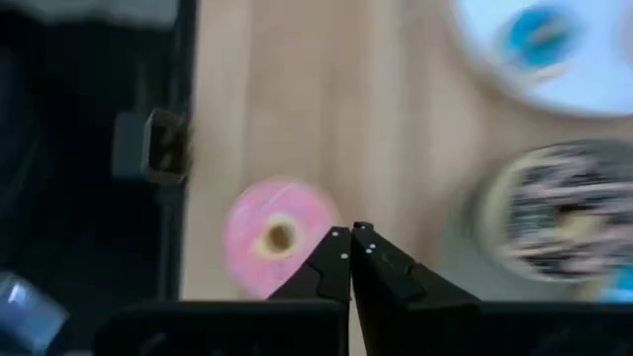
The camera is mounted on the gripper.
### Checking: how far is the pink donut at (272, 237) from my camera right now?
218 mm

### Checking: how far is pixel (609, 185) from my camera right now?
186 mm

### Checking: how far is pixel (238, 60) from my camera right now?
260 mm

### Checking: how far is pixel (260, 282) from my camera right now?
211 mm

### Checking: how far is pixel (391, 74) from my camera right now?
243 mm

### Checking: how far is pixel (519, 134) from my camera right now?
227 mm

